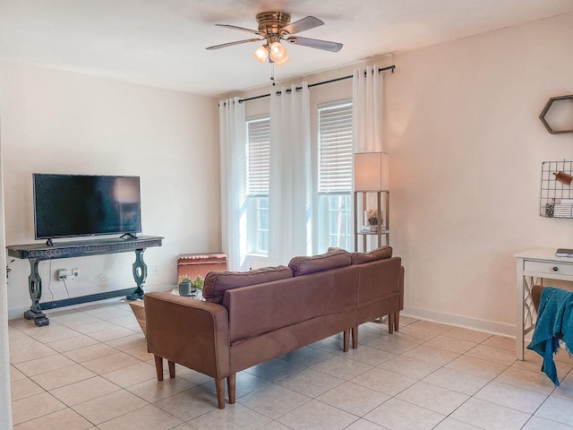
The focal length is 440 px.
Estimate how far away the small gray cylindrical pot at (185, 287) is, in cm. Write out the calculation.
Edge pixels: (185, 276), (185, 296)
Actual size ≈ 18.2 cm
Apparent size = 296 − 276 = 20 px
Distance = focal length × actual size ÷ apparent size = 440 × 18.2 ÷ 20 = 400.4 cm
